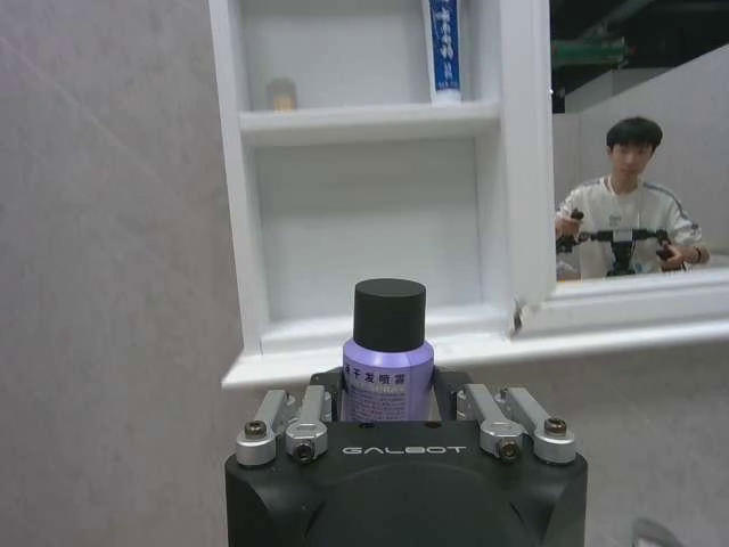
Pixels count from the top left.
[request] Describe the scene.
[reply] A black and silver gripper marked GALBOT holds a purple container with a black cap in front of white wall shelves. A blue and white tube and a small blurry item sit on the upper shelf. At the right, a mirror shows a person in a white top holding a device with both hands.
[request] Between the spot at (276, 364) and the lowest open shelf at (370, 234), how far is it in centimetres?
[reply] 19
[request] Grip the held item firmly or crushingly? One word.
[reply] Firmly
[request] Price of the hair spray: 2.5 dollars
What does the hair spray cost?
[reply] The hair spray costs 2.5 dollars.
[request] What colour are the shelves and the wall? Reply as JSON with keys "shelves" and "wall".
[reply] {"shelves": "white", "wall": "grey"}
